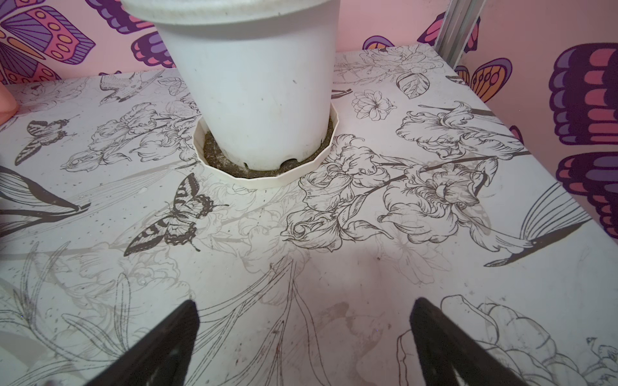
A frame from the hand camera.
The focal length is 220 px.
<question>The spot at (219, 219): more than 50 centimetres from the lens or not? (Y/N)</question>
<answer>N</answer>
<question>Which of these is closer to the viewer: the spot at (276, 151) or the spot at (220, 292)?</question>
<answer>spot at (220, 292)</answer>
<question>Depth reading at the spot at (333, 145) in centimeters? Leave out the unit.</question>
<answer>25.1</answer>
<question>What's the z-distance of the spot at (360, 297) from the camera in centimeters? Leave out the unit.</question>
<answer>15.8</answer>
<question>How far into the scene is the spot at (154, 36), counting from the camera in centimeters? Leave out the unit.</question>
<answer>35.5</answer>
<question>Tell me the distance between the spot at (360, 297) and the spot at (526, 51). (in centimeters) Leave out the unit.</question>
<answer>34.2</answer>
